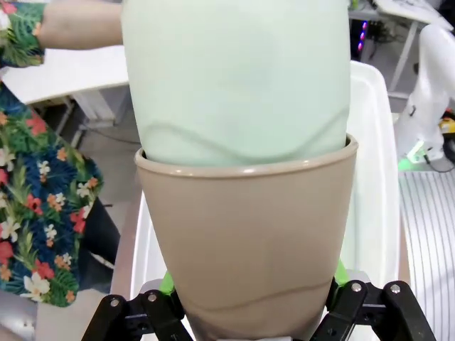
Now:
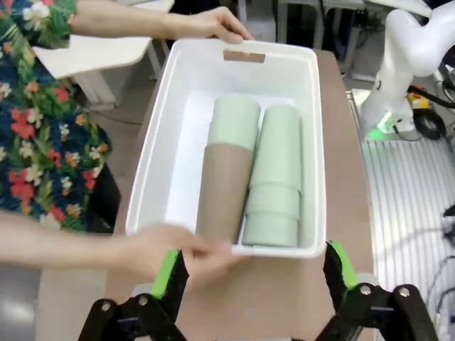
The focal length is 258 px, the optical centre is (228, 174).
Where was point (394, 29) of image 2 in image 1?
[432, 49]
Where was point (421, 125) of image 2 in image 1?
[450, 151]
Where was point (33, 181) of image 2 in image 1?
[9, 237]
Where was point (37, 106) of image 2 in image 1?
[7, 145]
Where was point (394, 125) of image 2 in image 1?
[425, 154]
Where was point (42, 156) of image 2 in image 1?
[18, 205]
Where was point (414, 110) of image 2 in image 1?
[444, 135]
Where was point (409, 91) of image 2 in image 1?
[442, 118]
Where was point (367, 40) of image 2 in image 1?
[377, 52]
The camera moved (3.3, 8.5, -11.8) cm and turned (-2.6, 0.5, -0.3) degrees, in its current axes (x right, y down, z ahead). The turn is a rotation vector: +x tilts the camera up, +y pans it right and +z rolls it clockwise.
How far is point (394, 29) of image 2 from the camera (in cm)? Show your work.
In image 1: (432, 49)
Lens distortion: too large to triangulate
Depth ≈ 54.1 cm
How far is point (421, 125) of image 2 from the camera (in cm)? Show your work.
In image 1: (450, 151)
Lens distortion: too large to triangulate
Depth ≈ 79.7 cm
